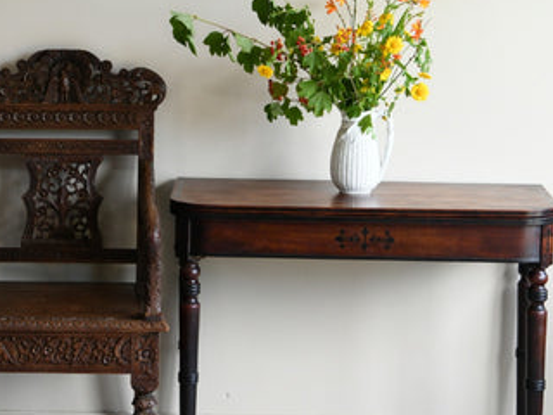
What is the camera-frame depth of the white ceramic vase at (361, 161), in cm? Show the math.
Edge pixels: (355, 119), (355, 197)
Actual size across the view ~ 20.5 cm
Apparent size = 197 - 119 = 78 px
Focal length ~ 1080 px
Depth = focal length * actual size / apparent size = 1080 * 20.5 / 78 = 283.8 cm
